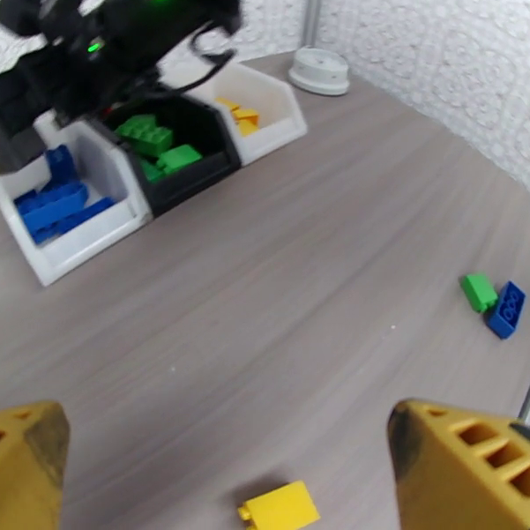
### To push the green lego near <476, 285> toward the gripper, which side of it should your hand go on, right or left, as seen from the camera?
Right

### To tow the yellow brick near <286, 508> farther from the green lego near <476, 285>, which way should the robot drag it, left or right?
Left

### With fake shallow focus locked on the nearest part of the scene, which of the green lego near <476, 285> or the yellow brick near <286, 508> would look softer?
The green lego

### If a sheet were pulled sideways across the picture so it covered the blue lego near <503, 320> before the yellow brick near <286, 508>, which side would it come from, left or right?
Right

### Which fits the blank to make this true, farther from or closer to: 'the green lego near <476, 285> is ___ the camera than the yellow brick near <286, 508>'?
Farther from

